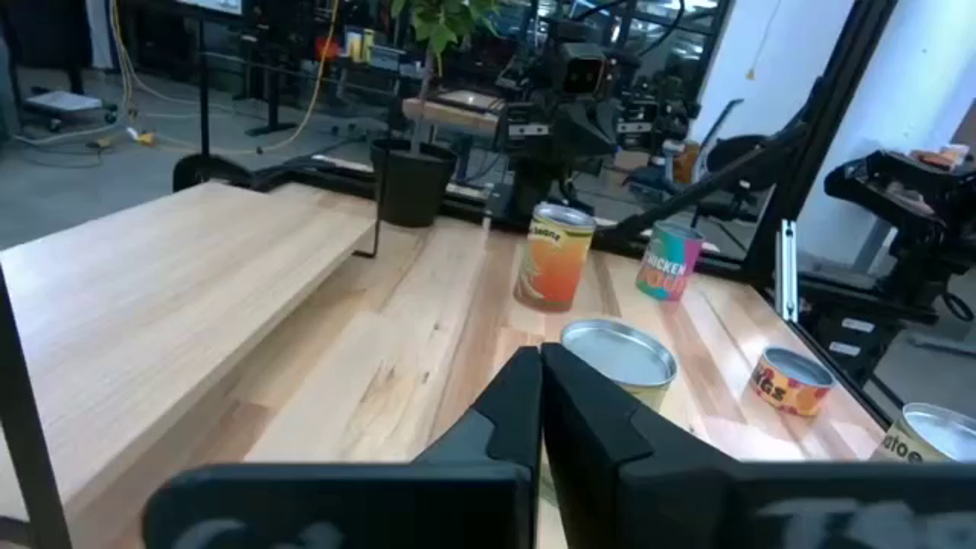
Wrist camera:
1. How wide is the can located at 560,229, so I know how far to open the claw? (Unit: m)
Just about 0.061 meters.
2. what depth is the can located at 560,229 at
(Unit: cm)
About 49.1 centimeters.
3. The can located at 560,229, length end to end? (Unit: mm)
About 109 millimeters.
